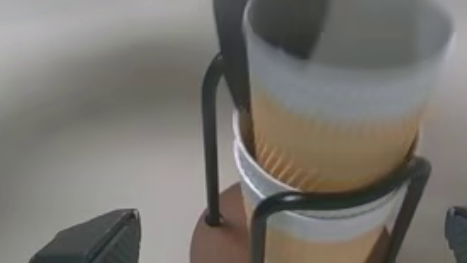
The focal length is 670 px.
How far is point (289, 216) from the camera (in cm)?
25.9
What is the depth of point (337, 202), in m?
0.242
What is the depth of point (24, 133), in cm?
40.1
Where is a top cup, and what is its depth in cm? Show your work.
Pixel: (338, 116)
Opposite edges: (251, 87), (437, 71)
Span in pixels = sqrt((437 - 251)^2 + (87 - 71)^2) = 187 px
Actual span: about 6.2 cm
Depth = focal length * actual span / span in pixels = 670 * 6.2 / 187 = 22.2 cm
